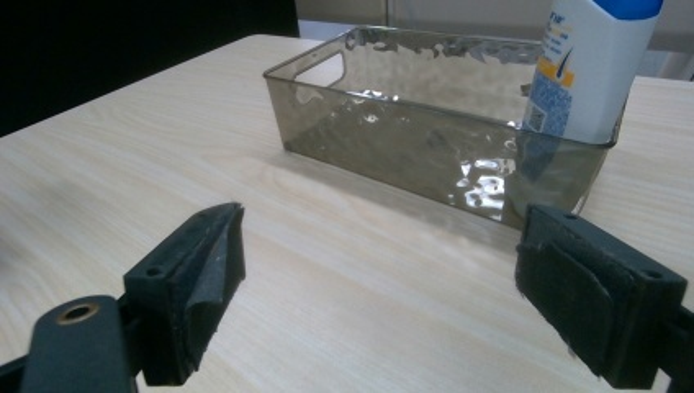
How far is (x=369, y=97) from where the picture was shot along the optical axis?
0.815 feet

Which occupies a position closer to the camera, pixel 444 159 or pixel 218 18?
pixel 444 159

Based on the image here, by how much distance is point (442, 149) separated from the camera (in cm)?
23.8

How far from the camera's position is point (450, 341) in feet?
0.623

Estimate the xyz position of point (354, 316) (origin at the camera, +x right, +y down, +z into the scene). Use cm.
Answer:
(0.5, 7.0, 20.7)

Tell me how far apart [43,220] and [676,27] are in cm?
163.2

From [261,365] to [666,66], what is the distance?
5.373ft

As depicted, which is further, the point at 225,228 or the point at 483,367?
the point at 483,367

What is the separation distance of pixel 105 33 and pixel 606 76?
1.127 meters

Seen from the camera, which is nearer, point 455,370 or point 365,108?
point 455,370

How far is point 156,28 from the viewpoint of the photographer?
3.457 feet

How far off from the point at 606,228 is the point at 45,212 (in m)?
0.451

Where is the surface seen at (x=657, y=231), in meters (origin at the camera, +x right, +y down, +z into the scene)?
(0.205, 0.023, 0.233)

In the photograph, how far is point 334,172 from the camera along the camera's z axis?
0.315 meters

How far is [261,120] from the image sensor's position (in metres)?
0.407

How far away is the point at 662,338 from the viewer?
6.4 cm

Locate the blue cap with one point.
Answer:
(629, 7)

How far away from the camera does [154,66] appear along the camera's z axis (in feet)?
3.537

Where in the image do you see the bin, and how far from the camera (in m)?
[393,140], 0.259 m
